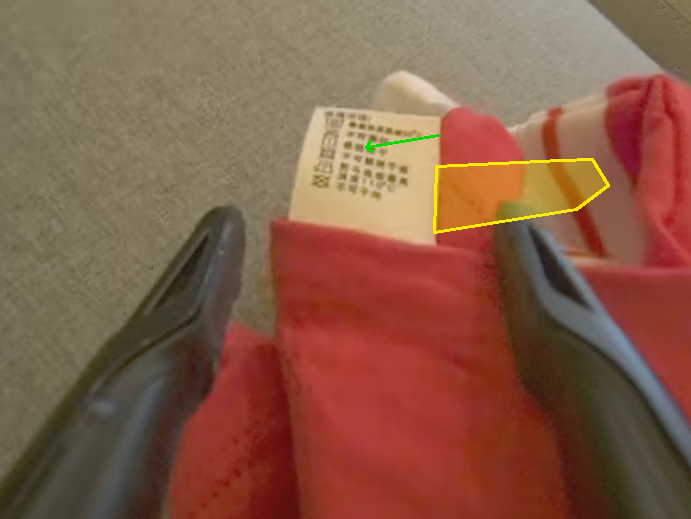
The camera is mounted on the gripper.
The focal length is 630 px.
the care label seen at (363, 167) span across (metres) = 0.026
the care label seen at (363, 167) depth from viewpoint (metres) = 0.113
